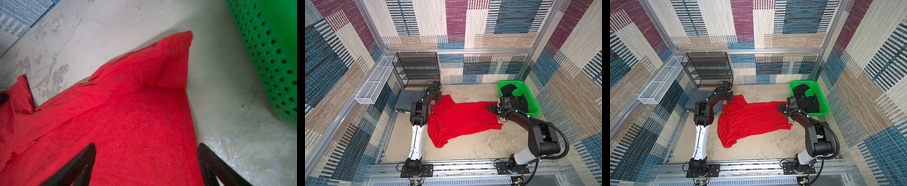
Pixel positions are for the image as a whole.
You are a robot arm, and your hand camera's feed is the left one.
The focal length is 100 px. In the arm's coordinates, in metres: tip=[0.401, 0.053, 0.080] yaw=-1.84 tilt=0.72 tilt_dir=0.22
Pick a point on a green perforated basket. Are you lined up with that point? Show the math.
Green perforated basket: at (265, 48)
Spot straight below the gripper: (162, 136)
Offset right in the image ≈ 0.098 m
Offset up in the image ≈ 0.081 m
Image right, in the arm's axes = (cos(yaw), sin(yaw)) = (cos(-1.84), sin(-1.84)) = (-0.266, -0.964)
Image up, in the arm's axes = (-sin(yaw), cos(yaw)) = (0.964, -0.266)
Move = offset right · image right + offset up · image up = 0.098 · (-0.266, -0.964) + 0.081 · (0.964, -0.266) = (0.052, -0.116) m
New position = tip + move = (0.401, 0.053) + (0.052, -0.116) = (0.453, -0.063) m
Distance to move = √(0.052² + (-0.116)²) = 0.127 m
Lined up (within 0.02 m)? 0.127 ≥ 0.02, so no
